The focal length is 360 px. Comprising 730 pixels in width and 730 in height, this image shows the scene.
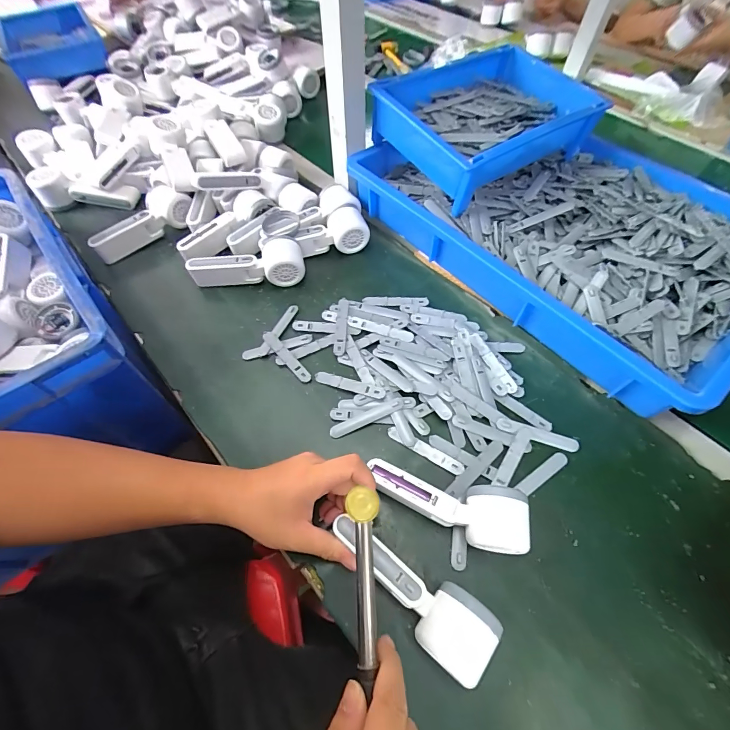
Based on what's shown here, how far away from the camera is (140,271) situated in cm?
58.3

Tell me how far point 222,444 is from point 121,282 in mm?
333

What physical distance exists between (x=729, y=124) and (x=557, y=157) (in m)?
0.542

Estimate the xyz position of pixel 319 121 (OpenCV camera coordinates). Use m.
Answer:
(-0.112, -0.601, 0.898)

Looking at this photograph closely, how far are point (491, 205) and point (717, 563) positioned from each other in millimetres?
502

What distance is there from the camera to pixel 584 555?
373 millimetres

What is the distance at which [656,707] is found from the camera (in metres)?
0.313

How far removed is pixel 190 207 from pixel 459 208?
1.398 feet

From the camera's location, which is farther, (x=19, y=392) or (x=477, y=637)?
(x=19, y=392)

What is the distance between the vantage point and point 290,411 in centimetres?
45.8

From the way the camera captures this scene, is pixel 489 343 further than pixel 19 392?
Yes

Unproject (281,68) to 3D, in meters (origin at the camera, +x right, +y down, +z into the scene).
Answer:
(-0.184, -0.655, 0.803)

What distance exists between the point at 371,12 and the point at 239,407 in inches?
53.85

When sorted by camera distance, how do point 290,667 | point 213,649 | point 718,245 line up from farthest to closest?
point 718,245 → point 290,667 → point 213,649

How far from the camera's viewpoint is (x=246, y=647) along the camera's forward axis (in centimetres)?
39.1

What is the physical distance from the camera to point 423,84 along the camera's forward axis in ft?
1.772

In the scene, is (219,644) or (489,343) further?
(489,343)

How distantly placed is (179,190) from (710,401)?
751 mm

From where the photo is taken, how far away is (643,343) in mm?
446

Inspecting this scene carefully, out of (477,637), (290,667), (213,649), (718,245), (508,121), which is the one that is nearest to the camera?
(477,637)

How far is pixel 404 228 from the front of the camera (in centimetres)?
61.5

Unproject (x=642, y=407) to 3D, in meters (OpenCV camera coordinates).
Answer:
(0.313, 0.048, 0.411)

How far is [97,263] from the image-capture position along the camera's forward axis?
57.8 centimetres
